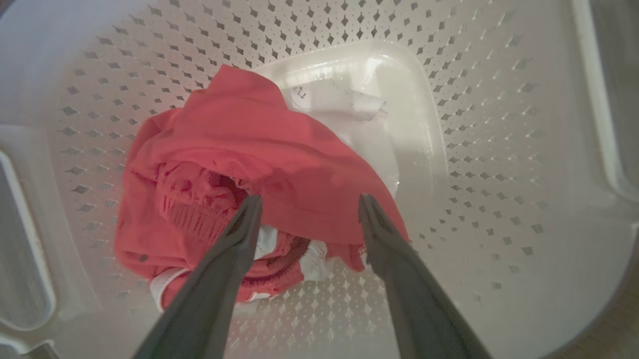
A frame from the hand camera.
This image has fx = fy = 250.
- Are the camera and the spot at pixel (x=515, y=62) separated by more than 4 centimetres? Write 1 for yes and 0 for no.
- 1
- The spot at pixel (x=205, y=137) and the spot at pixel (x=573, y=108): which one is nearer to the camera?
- The spot at pixel (x=573, y=108)
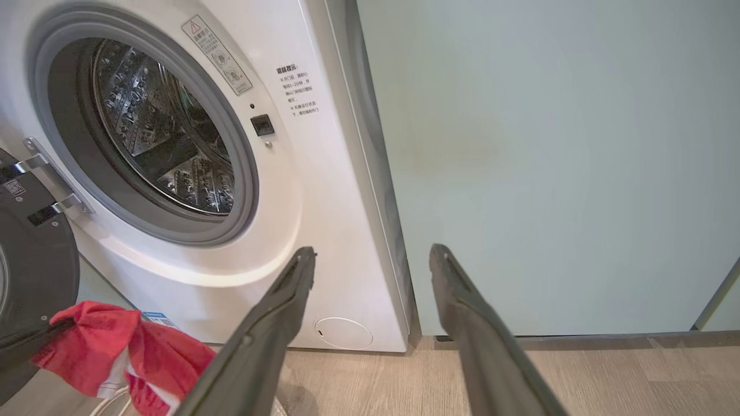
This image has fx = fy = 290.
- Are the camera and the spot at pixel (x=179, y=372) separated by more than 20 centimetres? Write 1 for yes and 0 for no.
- 1
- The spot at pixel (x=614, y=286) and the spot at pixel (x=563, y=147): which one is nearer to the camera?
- The spot at pixel (x=563, y=147)
